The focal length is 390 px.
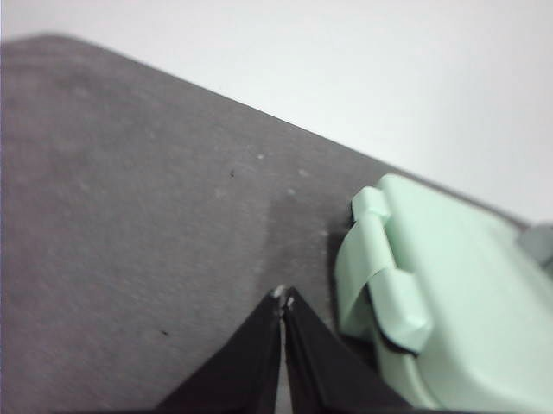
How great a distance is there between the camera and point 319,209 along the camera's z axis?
1.563 feet

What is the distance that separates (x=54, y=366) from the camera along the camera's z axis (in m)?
0.208

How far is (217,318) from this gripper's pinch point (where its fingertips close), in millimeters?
168

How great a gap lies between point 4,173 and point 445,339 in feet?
1.108

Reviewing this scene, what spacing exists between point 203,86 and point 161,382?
56.2 cm

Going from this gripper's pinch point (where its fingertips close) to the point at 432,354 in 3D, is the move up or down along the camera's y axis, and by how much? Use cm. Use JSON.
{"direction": "down", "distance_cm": 5.4}

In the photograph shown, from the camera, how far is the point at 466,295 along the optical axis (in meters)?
0.259

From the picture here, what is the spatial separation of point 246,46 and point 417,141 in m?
0.349

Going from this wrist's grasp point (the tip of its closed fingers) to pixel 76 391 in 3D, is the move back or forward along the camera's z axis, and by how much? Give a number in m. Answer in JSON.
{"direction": "forward", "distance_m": 0.079}

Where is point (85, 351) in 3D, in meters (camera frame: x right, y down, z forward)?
(-0.111, 0.081, 0.221)

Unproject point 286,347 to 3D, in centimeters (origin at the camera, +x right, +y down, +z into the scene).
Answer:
(0.1, 4.3, 12.0)

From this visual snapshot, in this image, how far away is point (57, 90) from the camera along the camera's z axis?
1.507ft

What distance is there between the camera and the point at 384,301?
0.816 feet

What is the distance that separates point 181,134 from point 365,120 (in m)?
0.355

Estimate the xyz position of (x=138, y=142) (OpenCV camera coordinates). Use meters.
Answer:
(-0.159, -0.071, 0.434)

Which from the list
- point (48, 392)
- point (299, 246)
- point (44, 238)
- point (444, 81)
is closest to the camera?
point (48, 392)

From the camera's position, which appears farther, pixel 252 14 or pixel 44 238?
pixel 252 14

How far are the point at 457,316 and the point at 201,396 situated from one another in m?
0.207

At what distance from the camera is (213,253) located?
0.332 m

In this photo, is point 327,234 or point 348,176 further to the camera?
point 348,176

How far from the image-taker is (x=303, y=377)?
8.4 cm

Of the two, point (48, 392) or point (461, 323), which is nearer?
point (48, 392)

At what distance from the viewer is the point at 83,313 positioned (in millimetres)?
239

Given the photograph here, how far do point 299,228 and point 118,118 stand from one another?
9.80 inches

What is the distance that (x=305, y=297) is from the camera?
0.332m

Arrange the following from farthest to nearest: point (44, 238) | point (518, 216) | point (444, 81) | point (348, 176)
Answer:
point (518, 216)
point (444, 81)
point (348, 176)
point (44, 238)

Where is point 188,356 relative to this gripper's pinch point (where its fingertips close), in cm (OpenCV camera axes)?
(-5.9, 6.3, 12.1)
